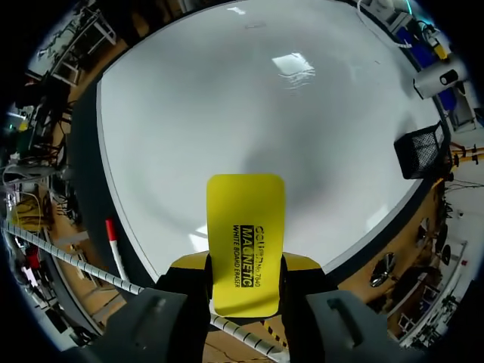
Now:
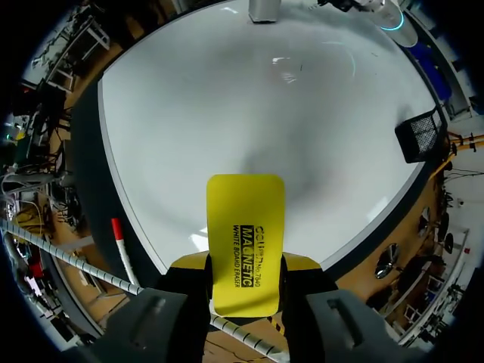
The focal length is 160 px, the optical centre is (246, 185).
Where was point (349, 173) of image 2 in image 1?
[349, 180]
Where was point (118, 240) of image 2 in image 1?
[111, 241]
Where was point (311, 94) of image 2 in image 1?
[313, 99]
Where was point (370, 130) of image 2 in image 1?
[371, 137]
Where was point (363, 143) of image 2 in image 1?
[364, 150]
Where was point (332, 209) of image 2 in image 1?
[331, 217]
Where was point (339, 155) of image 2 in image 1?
[339, 162]
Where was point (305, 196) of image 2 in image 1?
[303, 203]
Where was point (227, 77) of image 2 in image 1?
[228, 79]
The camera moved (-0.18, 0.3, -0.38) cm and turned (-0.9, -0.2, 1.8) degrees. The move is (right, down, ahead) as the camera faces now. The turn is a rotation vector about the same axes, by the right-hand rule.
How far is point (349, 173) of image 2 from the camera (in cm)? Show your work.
Same point in image 1: (349, 180)
Lens distortion: too large to triangulate
Depth by eye ≈ 18.5 cm
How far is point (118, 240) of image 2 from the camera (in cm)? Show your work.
Same point in image 1: (111, 241)
Lens distortion: too large to triangulate
Depth by eye ≈ 19.0 cm
